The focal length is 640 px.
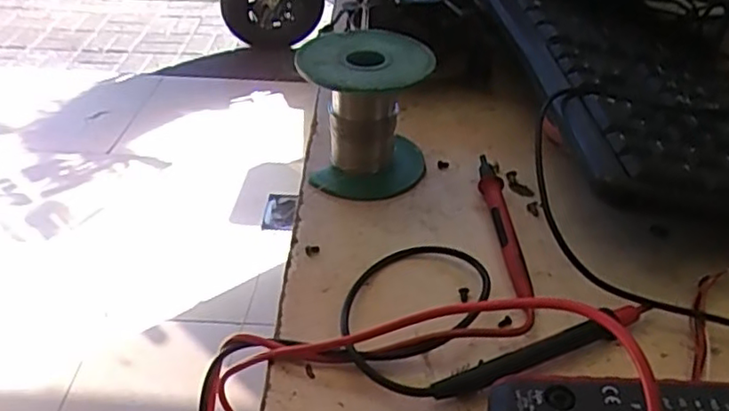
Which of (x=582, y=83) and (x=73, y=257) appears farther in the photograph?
(x=73, y=257)

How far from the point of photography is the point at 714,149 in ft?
1.010

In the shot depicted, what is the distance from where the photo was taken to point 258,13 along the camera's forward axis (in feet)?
6.372

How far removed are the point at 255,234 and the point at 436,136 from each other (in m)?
1.083

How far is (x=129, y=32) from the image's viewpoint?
203.0 cm

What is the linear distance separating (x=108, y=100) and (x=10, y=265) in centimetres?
52.7

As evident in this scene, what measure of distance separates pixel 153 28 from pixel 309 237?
1974mm

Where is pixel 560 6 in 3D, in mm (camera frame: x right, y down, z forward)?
(130, -131, 423)

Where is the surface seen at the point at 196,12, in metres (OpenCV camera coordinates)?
(-0.567, -0.655, 2.169)

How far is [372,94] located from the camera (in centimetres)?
30.6

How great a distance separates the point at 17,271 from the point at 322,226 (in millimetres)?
1276

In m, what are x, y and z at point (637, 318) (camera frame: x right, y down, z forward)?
(0.115, 0.048, 0.271)

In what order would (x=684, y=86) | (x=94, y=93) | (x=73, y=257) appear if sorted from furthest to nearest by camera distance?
(x=94, y=93) → (x=73, y=257) → (x=684, y=86)

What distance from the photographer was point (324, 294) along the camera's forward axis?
28.0cm

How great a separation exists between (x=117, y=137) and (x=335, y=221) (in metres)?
1.435

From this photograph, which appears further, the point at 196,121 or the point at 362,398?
the point at 196,121

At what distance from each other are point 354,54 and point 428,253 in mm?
107

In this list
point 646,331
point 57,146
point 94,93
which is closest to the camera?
point 646,331

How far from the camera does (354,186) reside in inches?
13.37

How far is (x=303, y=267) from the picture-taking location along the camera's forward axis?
11.64 inches

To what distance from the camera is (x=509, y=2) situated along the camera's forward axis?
424 millimetres

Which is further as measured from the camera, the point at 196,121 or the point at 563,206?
the point at 196,121

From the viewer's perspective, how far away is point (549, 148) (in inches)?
14.69
